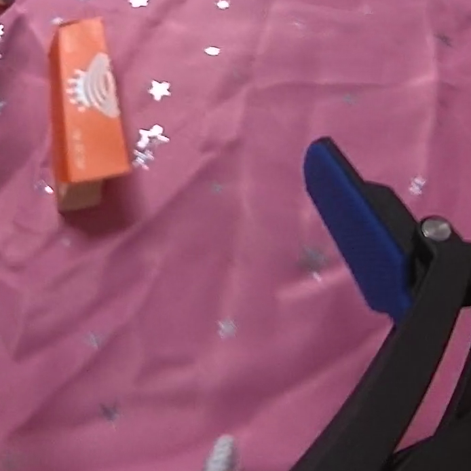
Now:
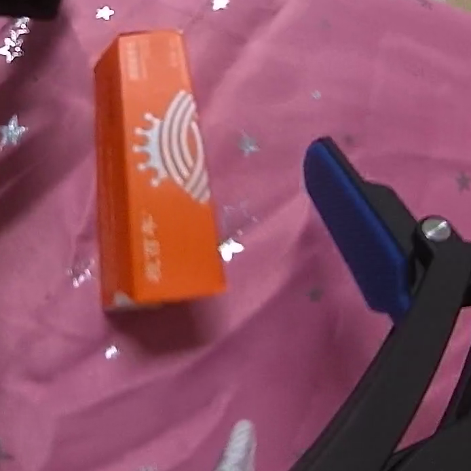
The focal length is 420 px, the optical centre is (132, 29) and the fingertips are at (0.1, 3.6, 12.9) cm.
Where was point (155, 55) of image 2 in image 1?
[82, 35]
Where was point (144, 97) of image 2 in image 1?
[75, 61]
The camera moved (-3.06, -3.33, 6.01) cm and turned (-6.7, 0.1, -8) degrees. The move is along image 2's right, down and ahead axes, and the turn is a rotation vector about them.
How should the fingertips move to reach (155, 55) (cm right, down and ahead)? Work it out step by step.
Match in image 1: (82, 35)
Lens distortion: small
Without the rotation = (82, 35) rotated by (6.7, -0.1, 8) degrees = (84, -21)
Disparity in y = -21 - 55 = -76 px
Pixels from centre = -21 - 29 = -50 px
Depth = (focal length × move down - pixels from centre × move ahead) / disparity = (420 × (-3.33) - (-50) × 6.01) / (-76) = (-1398.6 - (-300.5)) / (-76) = -1098.1 / (-76) = 14.4 cm
Right of the camera = (x - centre x) × depth / focal length = (155 - 132) × 14.4 / 420 = 0.8 cm
Down from the camera = (y - centre y) × depth / focal length = (55 - 29) × 14.4 / 420 = 0.9 cm
From the fingertips = (right, down, depth) - fingertips = (0.8, 0.9, 14.4) - (0.1, 3.6, 12.9) = (0.7, -2.7, 1.5) cm
Would the fingertips close on that exact spot? no
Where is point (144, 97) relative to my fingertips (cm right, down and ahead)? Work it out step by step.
Match in image 1: (75, 61)
Lens distortion: small
Without the rotation = (75, 61) rotated by (6.7, -0.1, 8) degrees = (74, 4)
Disparity in y = 4 - 97 = -93 px
Pixels from centre = 4 - 29 = -25 px
Depth = (focal length × move down - pixels from centre × move ahead) / disparity = (420 × (-3.33) - (-25) × 6.01) / (-93) = (-1398.6 - (-150.25)) / (-93) = -1248.35 / (-93) = 13.4 cm
Right of the camera = (x - centre x) × depth / focal length = (144 - 132) × 13.4 / 420 = 0.4 cm
Down from the camera = (y - centre y) × depth / focal length = (97 - 29) × 13.4 / 420 = 2.2 cm
From the fingertips = (right, down, depth) - fingertips = (0.4, 2.2, 13.4) - (0.1, 3.6, 12.9) = (0.3, -1.4, 0.5) cm
Would the fingertips close on that exact spot? maybe
